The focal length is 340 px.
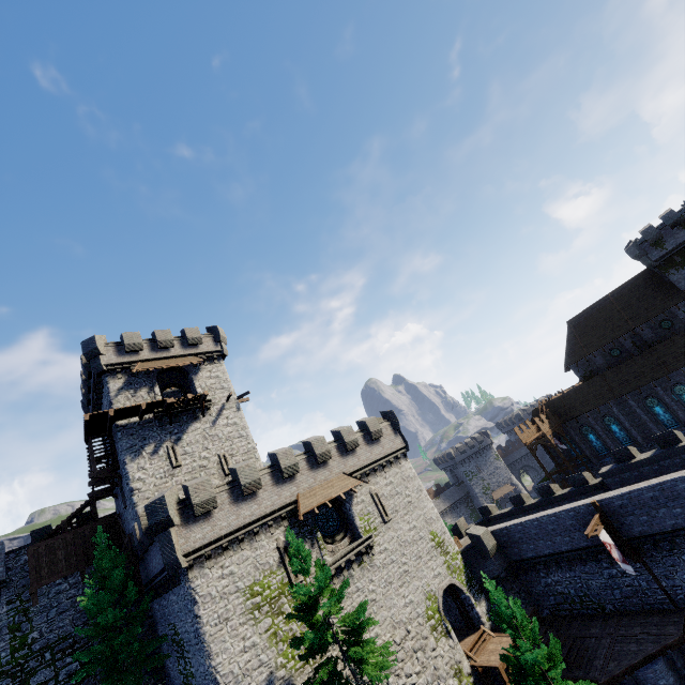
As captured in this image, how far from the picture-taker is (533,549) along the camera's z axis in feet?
88.8

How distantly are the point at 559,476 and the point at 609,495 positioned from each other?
1139 inches

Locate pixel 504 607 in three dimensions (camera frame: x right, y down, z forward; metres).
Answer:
(8.74, 14.28, 18.47)

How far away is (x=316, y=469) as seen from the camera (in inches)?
1010

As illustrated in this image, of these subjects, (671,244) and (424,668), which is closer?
(424,668)

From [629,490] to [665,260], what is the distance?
32.6 meters

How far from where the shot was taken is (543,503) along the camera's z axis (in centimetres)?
2997

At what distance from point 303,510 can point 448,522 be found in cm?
5980

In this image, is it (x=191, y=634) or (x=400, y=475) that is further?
(x=400, y=475)

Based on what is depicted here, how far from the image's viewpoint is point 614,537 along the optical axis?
2241 centimetres

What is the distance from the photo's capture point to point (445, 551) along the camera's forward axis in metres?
27.6

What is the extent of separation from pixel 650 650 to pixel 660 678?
1164 mm

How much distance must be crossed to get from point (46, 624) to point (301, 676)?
1902 cm

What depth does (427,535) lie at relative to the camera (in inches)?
1087

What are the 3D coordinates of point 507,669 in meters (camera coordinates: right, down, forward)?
(10.51, 20.78, 21.77)

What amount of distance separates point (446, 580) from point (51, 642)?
1101 inches

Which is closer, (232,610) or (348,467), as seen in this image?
(232,610)

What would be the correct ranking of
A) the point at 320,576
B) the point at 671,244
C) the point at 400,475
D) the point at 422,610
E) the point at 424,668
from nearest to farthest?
the point at 320,576
the point at 424,668
the point at 422,610
the point at 400,475
the point at 671,244

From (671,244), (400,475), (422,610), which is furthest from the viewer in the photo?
(671,244)

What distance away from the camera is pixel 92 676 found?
23359 millimetres

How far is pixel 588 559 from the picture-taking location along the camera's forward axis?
24734 millimetres

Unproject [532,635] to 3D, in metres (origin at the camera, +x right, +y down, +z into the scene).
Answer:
(9.79, 15.08, 17.64)

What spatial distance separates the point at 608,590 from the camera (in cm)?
2400
